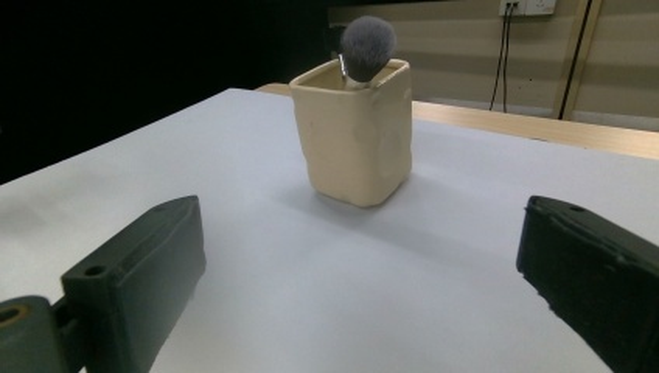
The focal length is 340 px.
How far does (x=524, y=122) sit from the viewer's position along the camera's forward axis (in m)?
0.43

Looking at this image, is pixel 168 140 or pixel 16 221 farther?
pixel 168 140

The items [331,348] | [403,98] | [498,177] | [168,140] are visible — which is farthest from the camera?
[168,140]

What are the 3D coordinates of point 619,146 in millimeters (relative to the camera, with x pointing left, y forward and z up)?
(-307, 354, 41)

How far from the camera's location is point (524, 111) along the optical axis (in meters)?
1.37

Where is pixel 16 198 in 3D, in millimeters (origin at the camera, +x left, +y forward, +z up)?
(396, 425, -16)

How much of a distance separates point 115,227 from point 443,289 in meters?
0.31

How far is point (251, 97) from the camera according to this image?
610mm

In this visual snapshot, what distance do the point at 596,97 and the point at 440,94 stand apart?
569mm

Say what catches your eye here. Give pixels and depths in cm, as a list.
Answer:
- cup (353, 135): 25.2 cm

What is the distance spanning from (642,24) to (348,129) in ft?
4.36

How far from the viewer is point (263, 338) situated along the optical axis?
21.1 centimetres

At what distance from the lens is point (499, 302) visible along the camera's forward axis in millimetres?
206

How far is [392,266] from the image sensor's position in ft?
0.80

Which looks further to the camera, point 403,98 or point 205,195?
point 205,195

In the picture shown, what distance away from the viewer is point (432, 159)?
0.35 meters

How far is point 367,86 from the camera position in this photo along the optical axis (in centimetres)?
24.3

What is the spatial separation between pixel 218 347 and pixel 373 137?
0.18 meters
